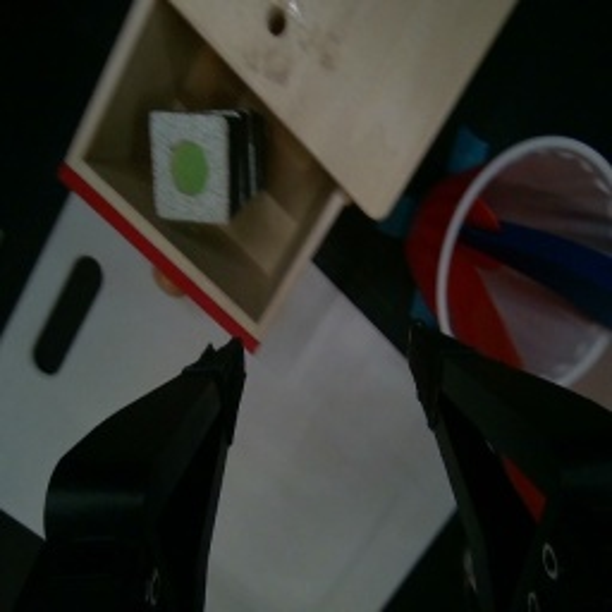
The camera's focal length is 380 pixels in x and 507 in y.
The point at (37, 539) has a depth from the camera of thirty-three centimetres.
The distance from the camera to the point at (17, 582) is thirty-three centimetres.
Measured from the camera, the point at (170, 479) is eight centimetres away.
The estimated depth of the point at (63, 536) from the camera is seven centimetres.
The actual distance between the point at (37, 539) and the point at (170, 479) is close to thirty-five centimetres.
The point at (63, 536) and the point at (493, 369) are eleven centimetres apart.
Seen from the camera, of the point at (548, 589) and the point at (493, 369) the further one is the point at (493, 369).
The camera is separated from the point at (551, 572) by seven centimetres.
